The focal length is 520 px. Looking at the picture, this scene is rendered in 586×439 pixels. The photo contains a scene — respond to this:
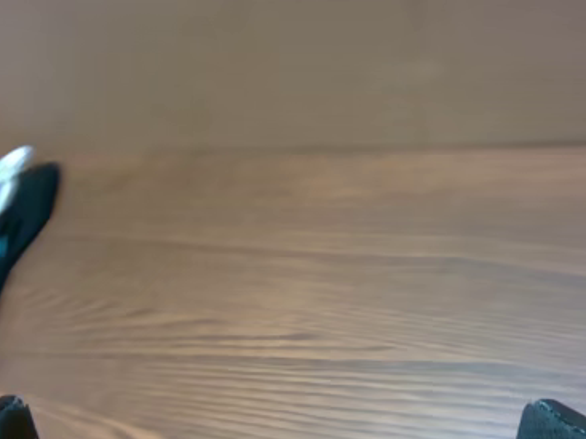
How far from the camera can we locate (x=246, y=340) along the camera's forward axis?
486 mm

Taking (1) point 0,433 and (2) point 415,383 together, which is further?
(2) point 415,383

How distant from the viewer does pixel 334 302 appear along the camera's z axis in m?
0.487

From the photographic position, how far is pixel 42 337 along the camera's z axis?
560mm

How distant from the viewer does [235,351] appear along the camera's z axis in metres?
0.481

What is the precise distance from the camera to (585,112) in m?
0.502

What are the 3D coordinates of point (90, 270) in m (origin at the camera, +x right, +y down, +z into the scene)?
(-0.245, 0.062, 0.615)

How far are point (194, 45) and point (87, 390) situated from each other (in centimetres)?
37.7

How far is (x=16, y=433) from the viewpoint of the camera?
0.087 metres

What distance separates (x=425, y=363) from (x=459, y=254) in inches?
4.53

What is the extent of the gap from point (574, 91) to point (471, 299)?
217 millimetres

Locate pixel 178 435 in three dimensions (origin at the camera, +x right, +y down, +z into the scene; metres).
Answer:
(-0.100, 0.186, 0.438)

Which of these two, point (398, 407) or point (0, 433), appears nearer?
point (0, 433)

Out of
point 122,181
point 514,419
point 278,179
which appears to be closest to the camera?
point 514,419

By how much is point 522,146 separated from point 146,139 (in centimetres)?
48.4

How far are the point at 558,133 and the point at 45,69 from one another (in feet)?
2.016

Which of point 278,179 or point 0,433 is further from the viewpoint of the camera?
point 278,179

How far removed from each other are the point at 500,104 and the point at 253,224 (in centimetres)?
28.6

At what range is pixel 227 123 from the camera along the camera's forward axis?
0.653 m

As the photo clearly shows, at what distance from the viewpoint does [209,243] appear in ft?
1.931

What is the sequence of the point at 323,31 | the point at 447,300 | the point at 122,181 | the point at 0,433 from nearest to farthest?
the point at 0,433
the point at 447,300
the point at 323,31
the point at 122,181

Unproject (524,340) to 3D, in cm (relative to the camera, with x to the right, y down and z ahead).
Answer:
(18.3, 9.6, 41.3)

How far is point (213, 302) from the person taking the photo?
528 millimetres
